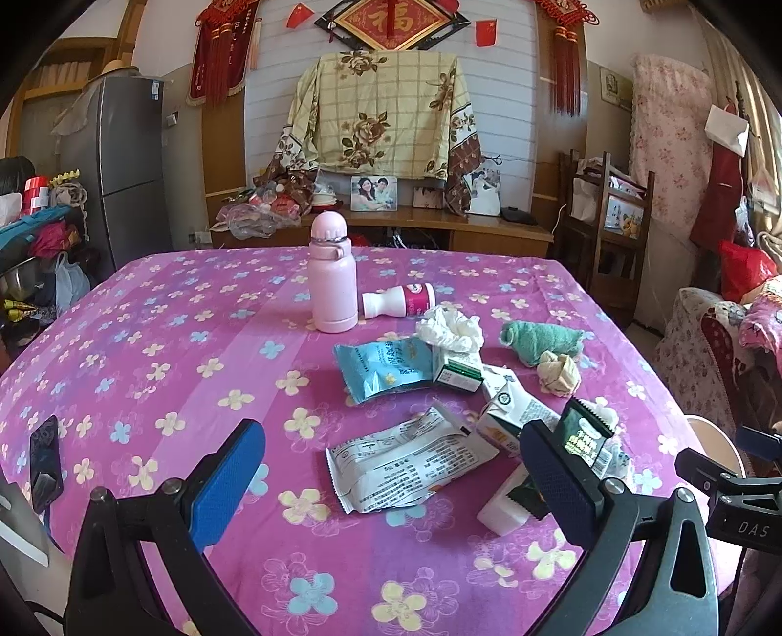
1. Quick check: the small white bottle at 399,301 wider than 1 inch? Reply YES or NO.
YES.
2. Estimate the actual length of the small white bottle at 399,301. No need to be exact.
4 inches.
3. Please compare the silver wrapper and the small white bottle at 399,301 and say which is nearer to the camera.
The silver wrapper.
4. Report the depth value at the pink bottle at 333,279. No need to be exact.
15 inches.
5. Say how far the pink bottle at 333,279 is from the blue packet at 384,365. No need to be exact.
6 inches.
